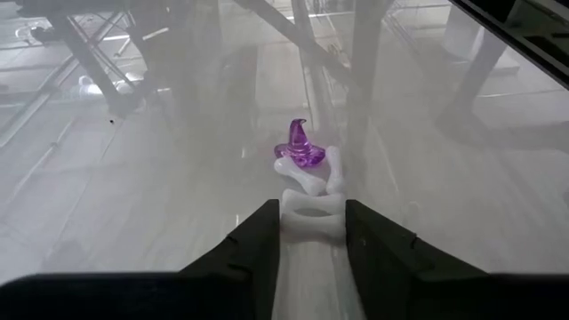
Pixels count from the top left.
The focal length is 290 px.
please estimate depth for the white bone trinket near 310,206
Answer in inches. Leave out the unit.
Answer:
4.4
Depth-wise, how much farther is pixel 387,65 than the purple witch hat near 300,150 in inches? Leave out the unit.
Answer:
2.2
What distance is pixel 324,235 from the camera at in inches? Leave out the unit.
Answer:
4.1
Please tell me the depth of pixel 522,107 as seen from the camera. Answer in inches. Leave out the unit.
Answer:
5.8
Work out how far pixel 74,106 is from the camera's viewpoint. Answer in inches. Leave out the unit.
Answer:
7.1
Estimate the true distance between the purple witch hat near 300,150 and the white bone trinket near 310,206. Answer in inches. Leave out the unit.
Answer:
1.1
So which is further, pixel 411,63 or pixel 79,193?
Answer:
pixel 411,63
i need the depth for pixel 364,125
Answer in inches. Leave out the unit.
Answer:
5.8
